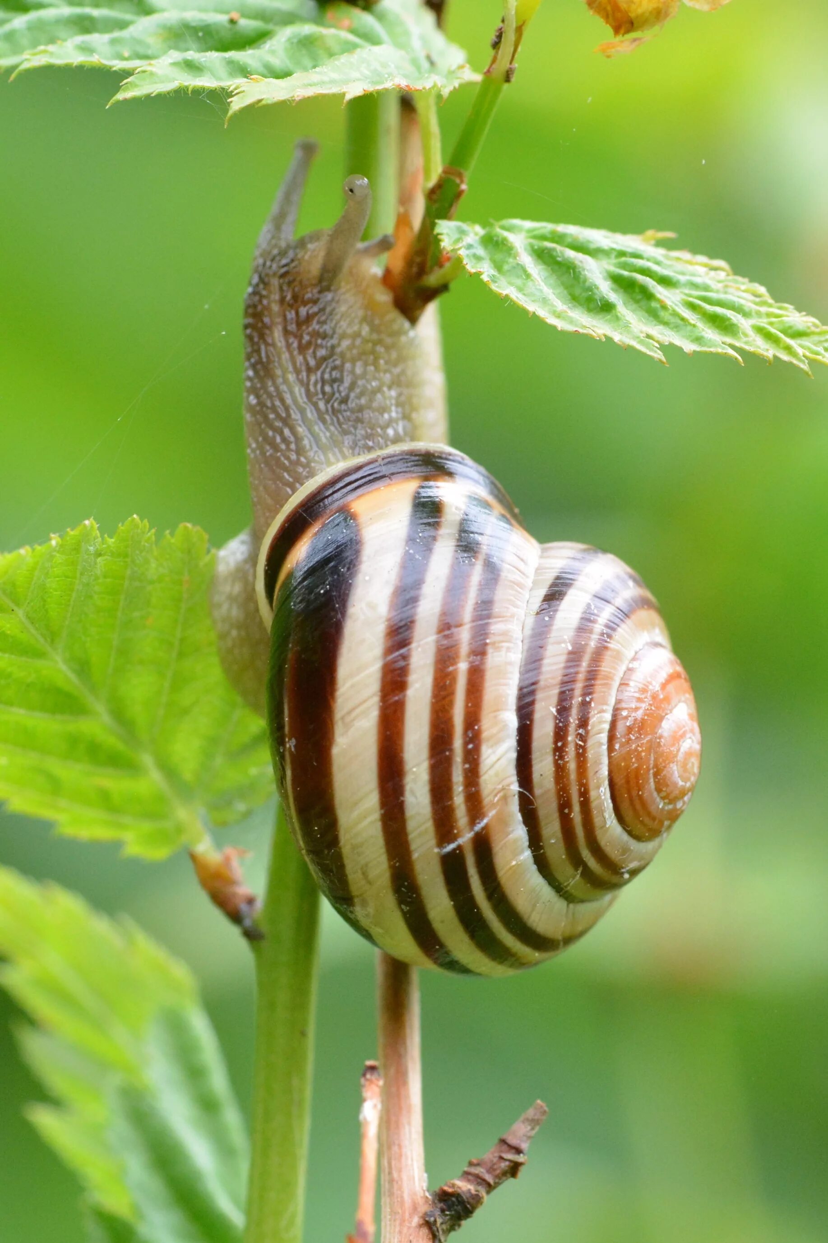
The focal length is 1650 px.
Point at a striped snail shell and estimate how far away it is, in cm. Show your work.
Location: (465, 712)
Endpoints: (357, 459), (562, 947)
Span in pixels = √((562 - 357)² + (947 - 459)²) = 529 px
Physical span ≈ 2.0 cm
Distance = focal length · physical span / span in pixels = 1650 · 2.0 / 529 = 6.2 cm
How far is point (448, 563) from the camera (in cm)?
6.2
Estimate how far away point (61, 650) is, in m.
0.066
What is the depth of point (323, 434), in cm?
7.1
